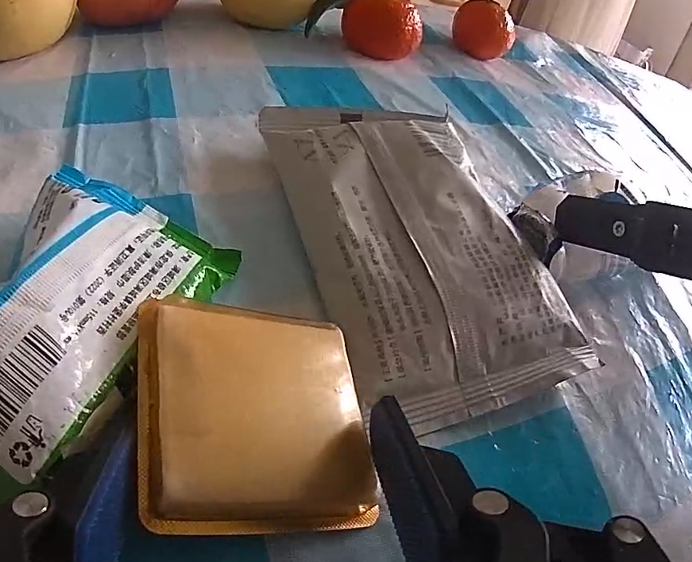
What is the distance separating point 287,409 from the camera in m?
0.111

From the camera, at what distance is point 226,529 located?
9.6cm

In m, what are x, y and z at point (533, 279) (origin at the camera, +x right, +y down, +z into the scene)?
(0.069, -0.001, 0.170)

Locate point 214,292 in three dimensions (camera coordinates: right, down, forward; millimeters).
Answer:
(-42, 4, 151)

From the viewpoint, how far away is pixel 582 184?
20.4cm

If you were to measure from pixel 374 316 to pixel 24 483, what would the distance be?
0.353 feet

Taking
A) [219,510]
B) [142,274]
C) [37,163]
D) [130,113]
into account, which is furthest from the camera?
[130,113]

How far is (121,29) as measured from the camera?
0.265 m

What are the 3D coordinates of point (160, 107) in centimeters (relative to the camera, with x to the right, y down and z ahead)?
(-8.7, -8.5, 21.3)

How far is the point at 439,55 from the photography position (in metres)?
0.337

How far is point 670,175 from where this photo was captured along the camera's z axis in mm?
333

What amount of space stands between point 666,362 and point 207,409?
0.200 meters

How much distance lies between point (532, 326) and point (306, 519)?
10.0 cm

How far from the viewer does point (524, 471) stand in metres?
0.139

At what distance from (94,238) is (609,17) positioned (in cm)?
189.1

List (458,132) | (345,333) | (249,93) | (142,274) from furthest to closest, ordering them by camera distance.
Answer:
(458,132), (249,93), (345,333), (142,274)

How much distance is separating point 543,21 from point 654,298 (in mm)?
1666

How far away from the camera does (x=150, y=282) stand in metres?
0.126

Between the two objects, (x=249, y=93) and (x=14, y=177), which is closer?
(x=14, y=177)

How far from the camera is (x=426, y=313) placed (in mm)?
152

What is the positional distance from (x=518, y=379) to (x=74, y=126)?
8.29 inches

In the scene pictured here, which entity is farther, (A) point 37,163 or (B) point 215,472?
(A) point 37,163
